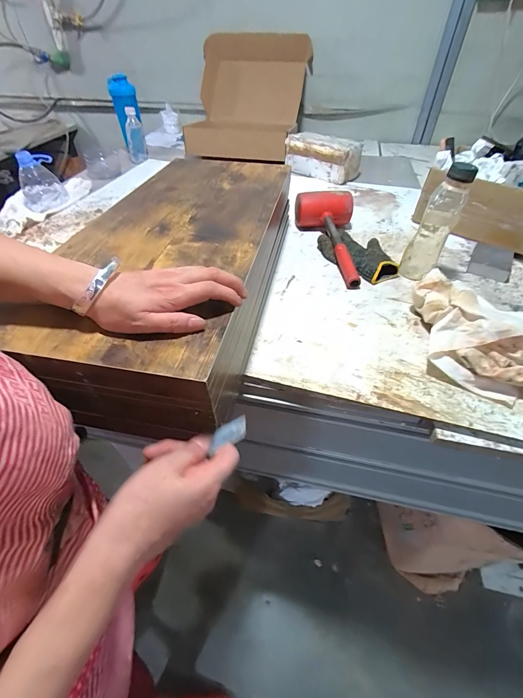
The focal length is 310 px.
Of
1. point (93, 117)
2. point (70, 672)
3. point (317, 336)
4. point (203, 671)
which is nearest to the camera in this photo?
point (70, 672)

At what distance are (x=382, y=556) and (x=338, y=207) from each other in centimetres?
111.0

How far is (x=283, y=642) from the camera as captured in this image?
3.001 feet

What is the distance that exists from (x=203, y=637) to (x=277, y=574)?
10.19 inches

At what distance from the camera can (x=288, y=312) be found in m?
0.53

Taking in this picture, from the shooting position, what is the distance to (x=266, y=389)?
17.30 inches

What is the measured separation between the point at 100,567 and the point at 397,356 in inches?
16.32

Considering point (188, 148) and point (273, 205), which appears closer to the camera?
point (273, 205)

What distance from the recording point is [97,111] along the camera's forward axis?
1575 mm

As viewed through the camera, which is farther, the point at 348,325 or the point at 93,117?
the point at 93,117

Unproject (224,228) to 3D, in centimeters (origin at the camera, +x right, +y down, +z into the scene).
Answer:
(-5.4, -18.2, 45.6)

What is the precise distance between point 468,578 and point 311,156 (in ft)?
4.76

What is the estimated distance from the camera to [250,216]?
479 mm

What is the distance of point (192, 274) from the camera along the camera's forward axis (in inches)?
12.17

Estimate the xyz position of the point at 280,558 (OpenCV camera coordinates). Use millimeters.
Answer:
(63, 678, 1043)

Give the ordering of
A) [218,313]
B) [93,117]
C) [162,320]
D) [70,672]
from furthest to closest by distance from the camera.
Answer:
[93,117]
[218,313]
[162,320]
[70,672]

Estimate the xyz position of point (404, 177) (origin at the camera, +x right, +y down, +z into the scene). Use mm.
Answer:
(535, -643, 1126)

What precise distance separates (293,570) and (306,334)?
0.90 metres

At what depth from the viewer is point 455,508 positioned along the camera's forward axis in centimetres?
57.8

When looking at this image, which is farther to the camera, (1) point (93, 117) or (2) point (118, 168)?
(1) point (93, 117)

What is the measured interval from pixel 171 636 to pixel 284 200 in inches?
47.75

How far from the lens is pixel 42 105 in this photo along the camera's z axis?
1575 mm

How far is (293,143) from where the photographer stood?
3.196 feet
